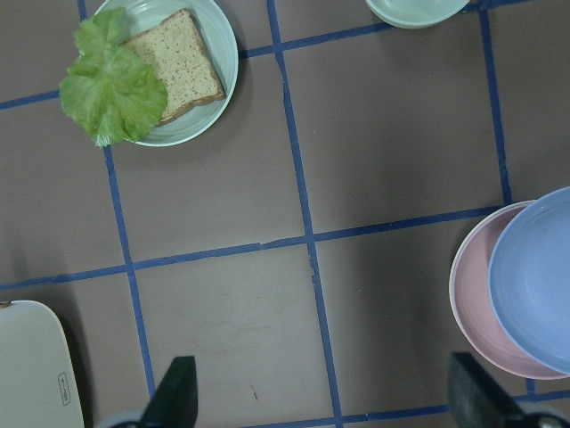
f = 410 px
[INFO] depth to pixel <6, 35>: 54.1 cm
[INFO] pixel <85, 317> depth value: 56.0 cm
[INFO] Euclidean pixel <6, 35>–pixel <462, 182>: 61.6 cm
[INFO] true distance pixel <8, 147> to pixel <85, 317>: 25.1 cm
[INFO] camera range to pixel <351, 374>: 53.0 cm
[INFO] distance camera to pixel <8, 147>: 55.3 cm
